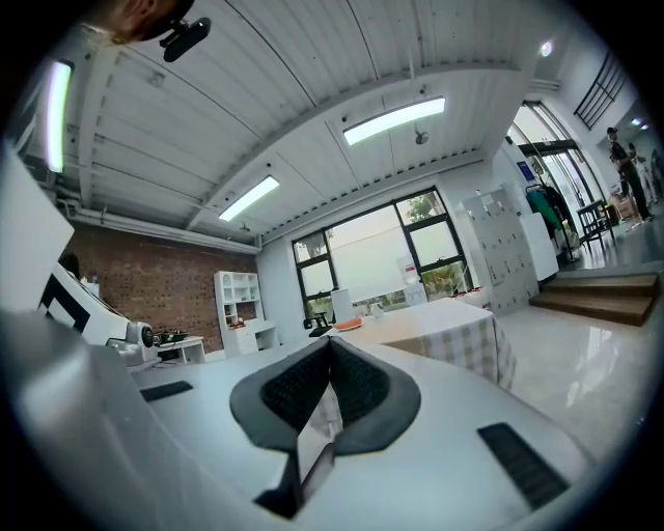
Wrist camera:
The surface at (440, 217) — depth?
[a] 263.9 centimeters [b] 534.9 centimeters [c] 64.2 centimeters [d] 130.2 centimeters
[a] 263.9 centimeters
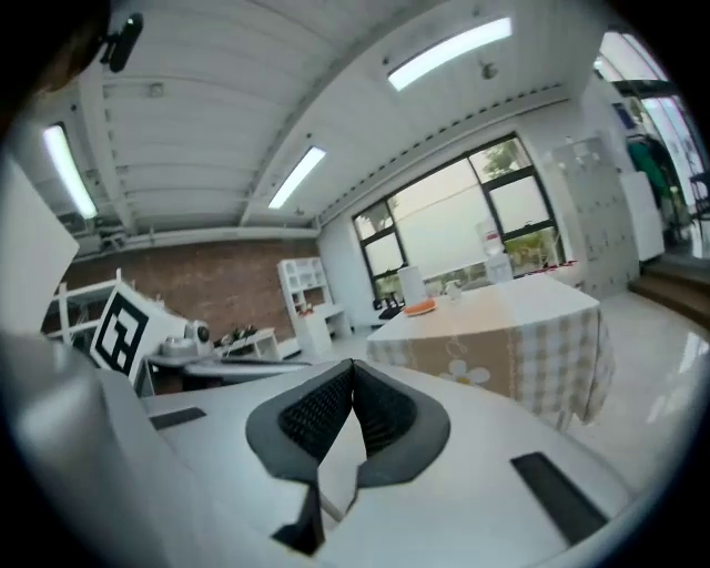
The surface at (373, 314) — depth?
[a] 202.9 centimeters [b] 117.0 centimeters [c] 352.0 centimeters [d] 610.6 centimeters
[c] 352.0 centimeters
